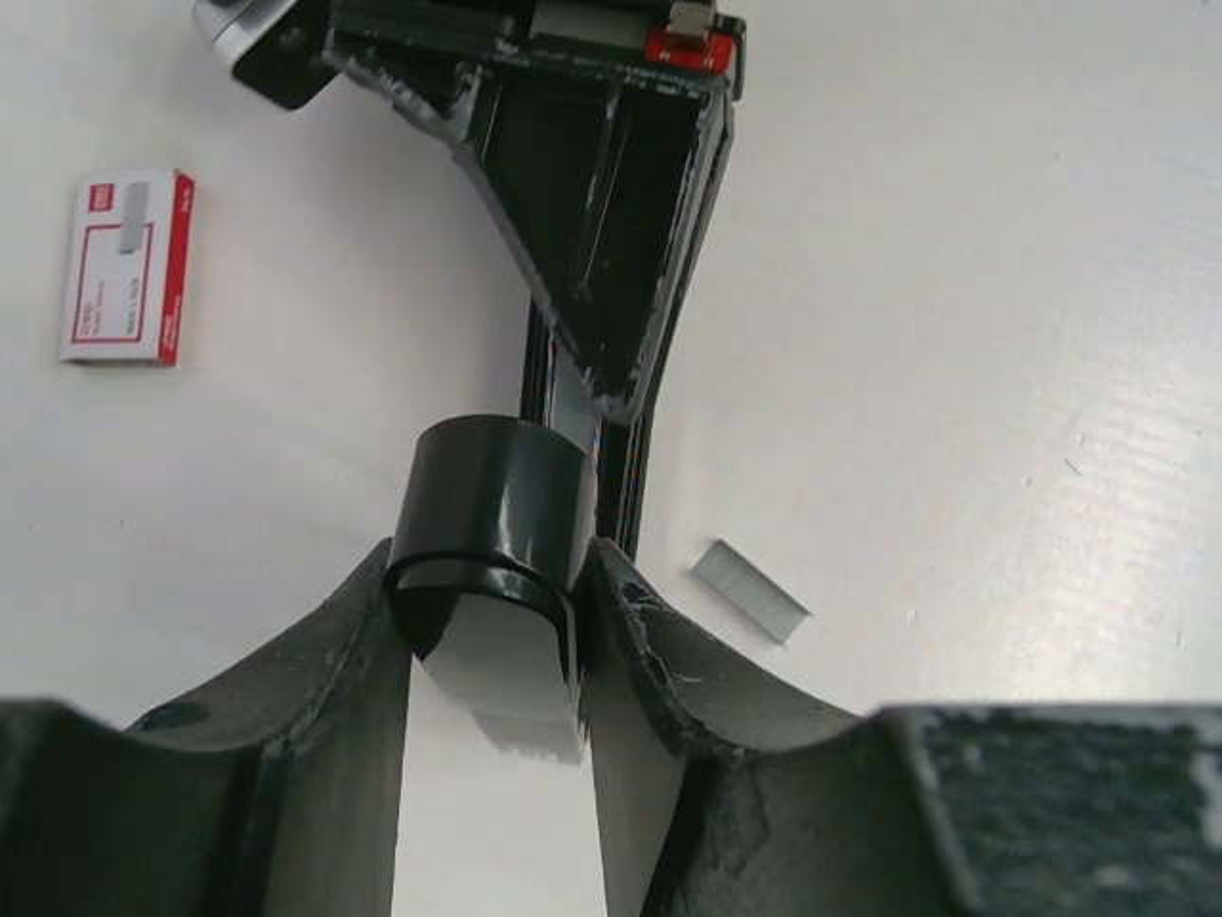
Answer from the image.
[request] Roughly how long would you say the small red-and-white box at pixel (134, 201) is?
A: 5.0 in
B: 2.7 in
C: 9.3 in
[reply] B
